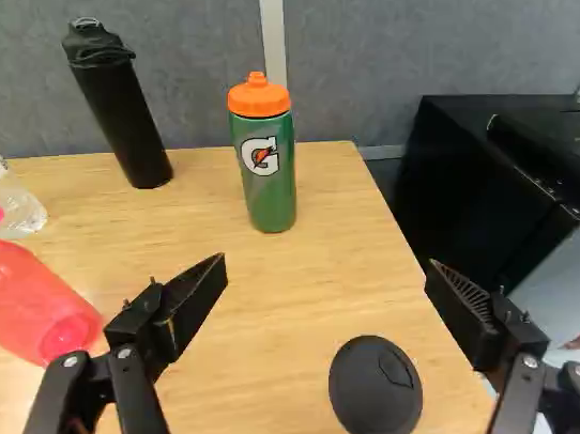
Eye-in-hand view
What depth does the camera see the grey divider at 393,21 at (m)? 0.507 metres from the camera.
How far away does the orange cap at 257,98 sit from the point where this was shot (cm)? I'd estimate 26.7 centimetres.
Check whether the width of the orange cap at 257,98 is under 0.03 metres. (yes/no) no
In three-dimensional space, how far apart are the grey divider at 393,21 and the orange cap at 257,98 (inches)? Roughly 16.0 inches.
